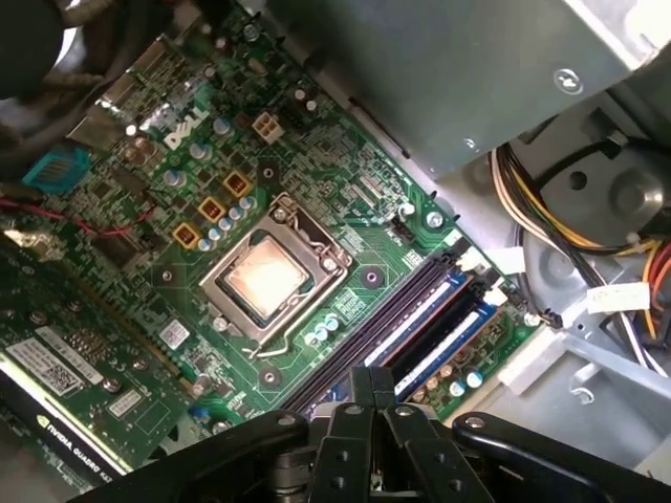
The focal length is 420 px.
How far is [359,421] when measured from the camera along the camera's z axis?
10.6cm

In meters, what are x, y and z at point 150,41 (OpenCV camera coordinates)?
(-0.072, -0.083, 0.159)

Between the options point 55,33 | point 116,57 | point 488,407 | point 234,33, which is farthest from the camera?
point 488,407

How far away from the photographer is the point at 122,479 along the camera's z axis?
0.080m

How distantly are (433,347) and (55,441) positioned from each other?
0.511 ft

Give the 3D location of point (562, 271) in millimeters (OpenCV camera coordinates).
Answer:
(123, 9, 223)

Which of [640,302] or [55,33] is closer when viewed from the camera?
[55,33]

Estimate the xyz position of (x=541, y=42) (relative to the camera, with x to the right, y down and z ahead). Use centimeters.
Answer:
(4.0, -4.1, 7.9)

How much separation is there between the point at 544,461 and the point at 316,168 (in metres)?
0.161

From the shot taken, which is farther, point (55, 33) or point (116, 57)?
point (116, 57)

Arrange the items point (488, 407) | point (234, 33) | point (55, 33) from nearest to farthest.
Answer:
point (55, 33) < point (234, 33) < point (488, 407)

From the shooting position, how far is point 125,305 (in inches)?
8.50

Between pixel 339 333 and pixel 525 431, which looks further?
pixel 339 333

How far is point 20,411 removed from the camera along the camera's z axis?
0.148 metres

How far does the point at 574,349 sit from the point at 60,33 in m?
0.244

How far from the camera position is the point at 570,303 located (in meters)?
0.223

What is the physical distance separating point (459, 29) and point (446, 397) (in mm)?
175

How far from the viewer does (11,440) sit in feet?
0.710

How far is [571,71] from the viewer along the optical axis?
0.079 metres

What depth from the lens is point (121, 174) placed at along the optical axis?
20.6cm

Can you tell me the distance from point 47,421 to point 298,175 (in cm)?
14.6

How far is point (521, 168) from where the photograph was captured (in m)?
0.200

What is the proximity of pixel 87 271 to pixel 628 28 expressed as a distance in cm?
23.6
